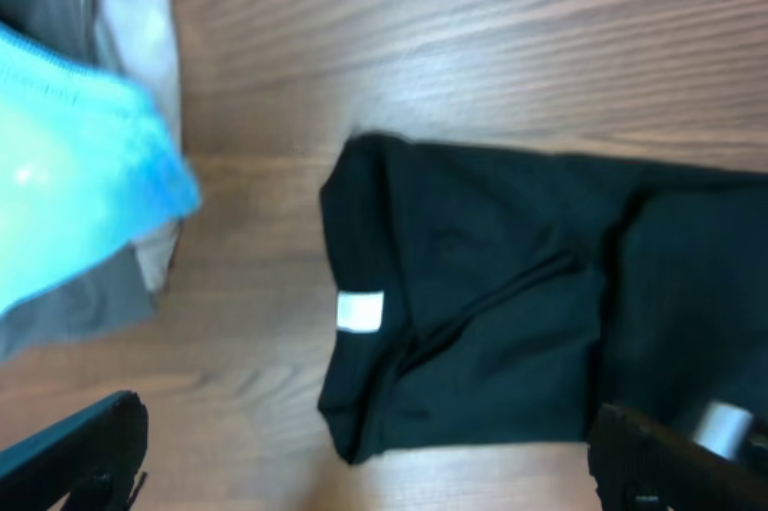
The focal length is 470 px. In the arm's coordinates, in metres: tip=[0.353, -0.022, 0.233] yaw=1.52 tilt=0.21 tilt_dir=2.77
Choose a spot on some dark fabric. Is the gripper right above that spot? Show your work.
Dark fabric: pixel (592, 279)
Where the gripper would land: (347, 213)
Error right in the image ≈ 0.176 m
Error up in the image ≈ -0.046 m
Image right, in the arm's axes = (cos(yaw), sin(yaw)) = (cos(1.52), sin(1.52)) = (0.051, 0.999)
Image up, in the arm's axes = (-sin(yaw), cos(yaw)) = (-0.999, 0.051)
Move = error right × image right + error up × image up = 0.176 × (0.051, 0.999) + (-0.046) × (-0.999, 0.051) = (0.055, 0.173) m
New position = tip + move = (0.353, -0.022) + (0.055, 0.173) = (0.408, 0.151) m
Length of the move = √(0.055² + 0.173²) = 0.182 m
Lined up (within 0.02 m)? 0.182 ≥ 0.02, so no
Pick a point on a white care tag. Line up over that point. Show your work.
White care tag: pixel (358, 303)
Where the gripper would land: (347, 213)
Error right in the image ≈ 0.008 m
Error up in the image ≈ -0.065 m
Image right, in the arm's axes = (cos(yaw), sin(yaw)) = (cos(1.52), sin(1.52)) = (0.051, 0.999)
Image up, in the arm's axes = (-sin(yaw), cos(yaw)) = (-0.999, 0.051)
Move = error right × image right + error up × image up = 0.008 × (0.051, 0.999) + (-0.065) × (-0.999, 0.051) = (0.065, 0.005) m
New position = tip + move = (0.353, -0.022) + (0.065, 0.005) = (0.418, -0.017) m
Length of the move = √(0.065² + 0.005²) = 0.065 m
Lined up already (within 0.02 m)? 0.065 ≥ 0.02, so no
